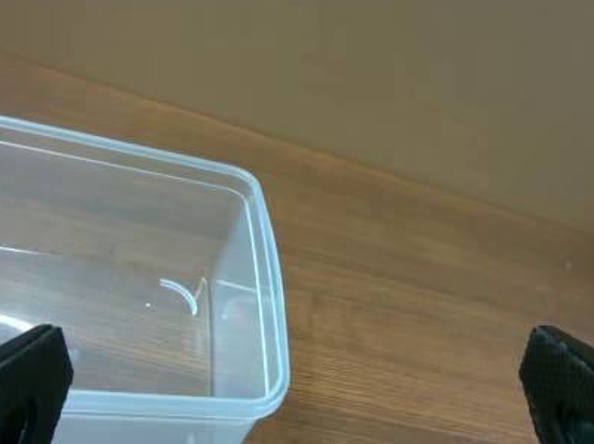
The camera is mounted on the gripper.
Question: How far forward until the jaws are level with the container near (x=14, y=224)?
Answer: 235 millimeters

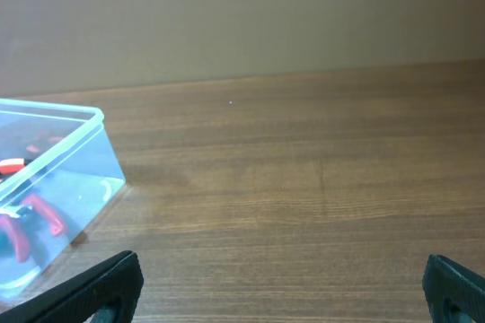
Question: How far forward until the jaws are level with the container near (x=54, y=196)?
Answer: 162 millimeters

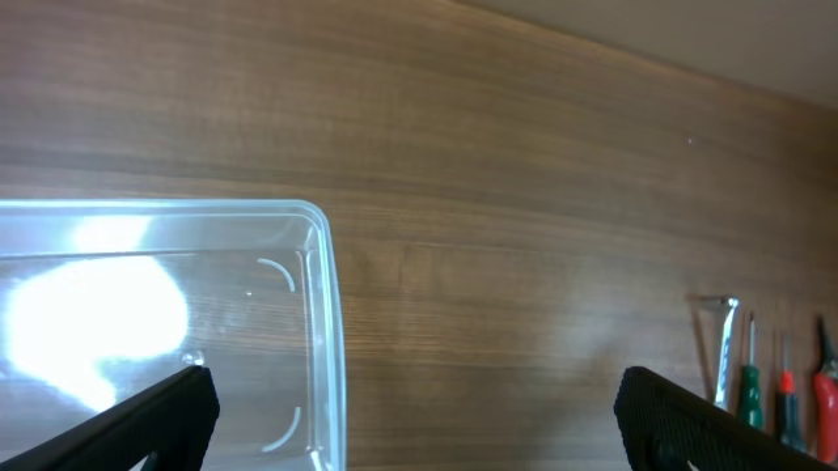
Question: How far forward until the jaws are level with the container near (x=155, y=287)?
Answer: 197 millimeters

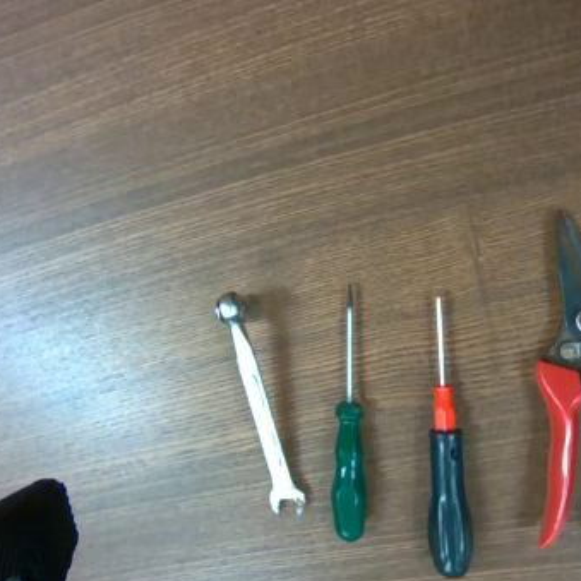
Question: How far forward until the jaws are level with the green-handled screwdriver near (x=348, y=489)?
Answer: 156 millimeters

